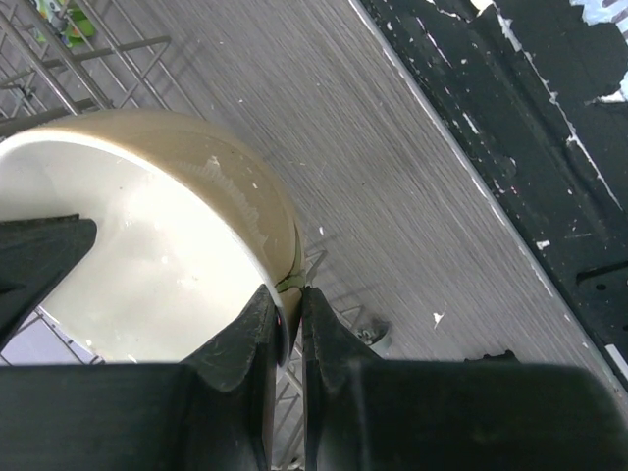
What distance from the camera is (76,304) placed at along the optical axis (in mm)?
175

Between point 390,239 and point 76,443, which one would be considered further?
point 390,239

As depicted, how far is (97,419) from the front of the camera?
0.100ft

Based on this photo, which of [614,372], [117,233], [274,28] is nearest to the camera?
[117,233]

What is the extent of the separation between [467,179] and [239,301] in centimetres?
21.8

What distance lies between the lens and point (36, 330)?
2.300 ft

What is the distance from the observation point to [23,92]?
0.48 metres

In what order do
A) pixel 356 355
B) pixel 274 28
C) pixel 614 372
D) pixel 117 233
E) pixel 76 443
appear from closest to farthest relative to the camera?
pixel 76 443 → pixel 356 355 → pixel 117 233 → pixel 274 28 → pixel 614 372

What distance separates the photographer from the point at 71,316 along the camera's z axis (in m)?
0.17

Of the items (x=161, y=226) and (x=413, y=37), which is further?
(x=413, y=37)

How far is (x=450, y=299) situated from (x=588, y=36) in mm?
225

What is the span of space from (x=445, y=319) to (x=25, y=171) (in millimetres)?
361

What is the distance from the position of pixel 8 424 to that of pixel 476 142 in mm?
323

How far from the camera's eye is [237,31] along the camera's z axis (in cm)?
34.2

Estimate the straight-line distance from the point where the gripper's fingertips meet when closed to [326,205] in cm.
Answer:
25.0

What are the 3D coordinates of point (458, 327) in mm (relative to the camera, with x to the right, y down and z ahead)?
(135, 86, 401)

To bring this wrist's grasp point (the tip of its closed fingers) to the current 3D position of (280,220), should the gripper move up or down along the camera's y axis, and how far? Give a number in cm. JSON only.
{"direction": "up", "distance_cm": 2.4}

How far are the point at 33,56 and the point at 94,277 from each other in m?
0.16

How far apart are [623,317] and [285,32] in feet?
1.10

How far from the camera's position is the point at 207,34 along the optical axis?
35.5 centimetres

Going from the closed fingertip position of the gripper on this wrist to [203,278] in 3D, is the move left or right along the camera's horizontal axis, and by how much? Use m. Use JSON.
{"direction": "left", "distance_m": 0.041}

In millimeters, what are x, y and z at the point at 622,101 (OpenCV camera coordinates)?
(184, -80, 260)

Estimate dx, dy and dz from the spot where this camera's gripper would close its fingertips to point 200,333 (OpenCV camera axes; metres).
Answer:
(-0.041, 0.025, 0.038)

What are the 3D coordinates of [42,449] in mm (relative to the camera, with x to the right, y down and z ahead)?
(-19, 15, 29)

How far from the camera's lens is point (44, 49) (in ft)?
1.43

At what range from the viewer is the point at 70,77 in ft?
1.48
